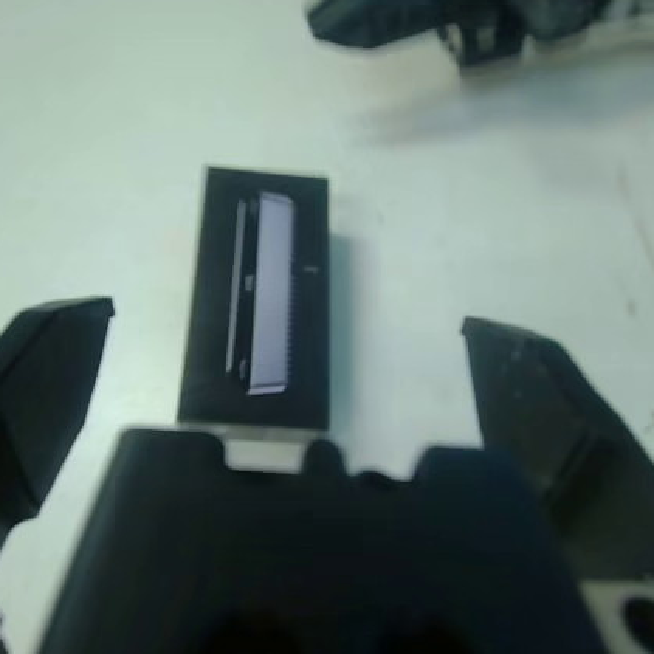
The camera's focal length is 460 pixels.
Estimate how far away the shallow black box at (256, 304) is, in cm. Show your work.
Actual size ≈ 5.9 cm
Endpoints: (194, 298), (327, 312)
Apparent size = sqrt((327 - 194)^2 + (312 - 298)^2) = 134 px
Depth = focal length * actual size / apparent size = 460 * 5.9 / 134 = 20.3 cm
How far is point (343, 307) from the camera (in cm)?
22.2
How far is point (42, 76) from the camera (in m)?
0.31
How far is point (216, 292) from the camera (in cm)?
20.5
